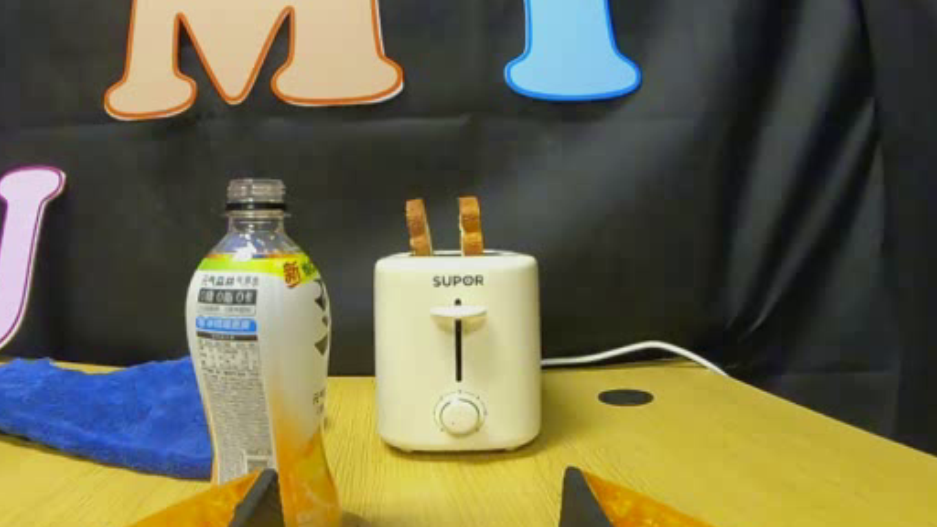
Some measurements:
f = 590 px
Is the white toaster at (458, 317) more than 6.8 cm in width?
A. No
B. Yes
B
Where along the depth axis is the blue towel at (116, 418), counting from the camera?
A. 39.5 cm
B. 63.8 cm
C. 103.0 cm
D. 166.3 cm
A
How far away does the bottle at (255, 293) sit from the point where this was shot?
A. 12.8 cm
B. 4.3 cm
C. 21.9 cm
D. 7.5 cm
C
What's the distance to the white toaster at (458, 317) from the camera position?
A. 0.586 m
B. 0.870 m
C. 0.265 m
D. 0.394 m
D
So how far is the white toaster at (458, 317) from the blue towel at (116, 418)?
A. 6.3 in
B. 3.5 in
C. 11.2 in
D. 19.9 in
C
